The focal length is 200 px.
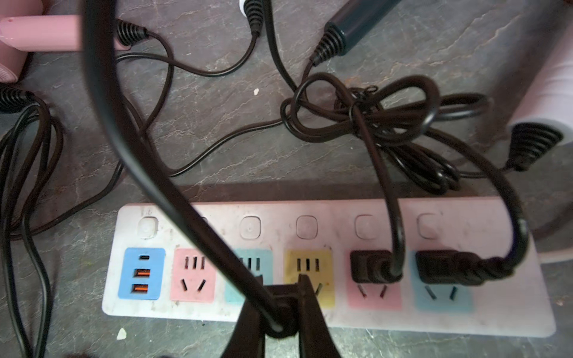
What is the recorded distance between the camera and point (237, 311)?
13.9cm

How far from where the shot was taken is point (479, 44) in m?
0.19

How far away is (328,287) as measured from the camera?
135mm

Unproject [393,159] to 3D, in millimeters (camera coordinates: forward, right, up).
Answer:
(171, 94, 12)

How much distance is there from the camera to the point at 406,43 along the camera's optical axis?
203mm

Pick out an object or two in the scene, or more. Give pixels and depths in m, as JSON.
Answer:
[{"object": "black plug", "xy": [278, 321], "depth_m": 0.067}, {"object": "power strip", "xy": [495, 310], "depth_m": 0.121}]

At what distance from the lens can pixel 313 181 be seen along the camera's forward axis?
18.3cm

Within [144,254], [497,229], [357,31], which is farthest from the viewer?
[357,31]

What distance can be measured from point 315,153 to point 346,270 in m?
0.10

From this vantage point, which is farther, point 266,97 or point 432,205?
point 266,97

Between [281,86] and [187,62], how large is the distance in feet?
0.38

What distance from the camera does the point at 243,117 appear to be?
20.7cm

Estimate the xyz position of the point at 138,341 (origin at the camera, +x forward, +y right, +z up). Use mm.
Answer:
(170, -123, -131)

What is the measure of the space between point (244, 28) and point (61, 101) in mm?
234

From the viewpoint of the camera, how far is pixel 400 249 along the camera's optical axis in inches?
3.43

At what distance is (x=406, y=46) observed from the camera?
203 mm

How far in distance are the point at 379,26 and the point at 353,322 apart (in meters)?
0.26

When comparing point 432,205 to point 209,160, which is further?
point 209,160
